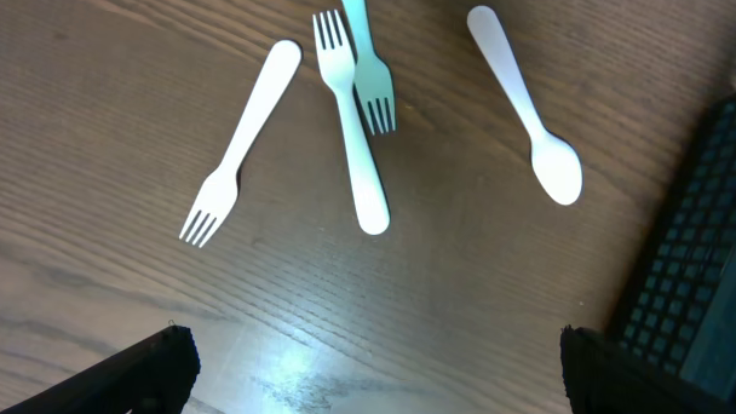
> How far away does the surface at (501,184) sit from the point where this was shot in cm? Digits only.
29
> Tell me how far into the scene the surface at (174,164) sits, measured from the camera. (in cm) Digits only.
29
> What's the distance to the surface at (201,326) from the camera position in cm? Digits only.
29
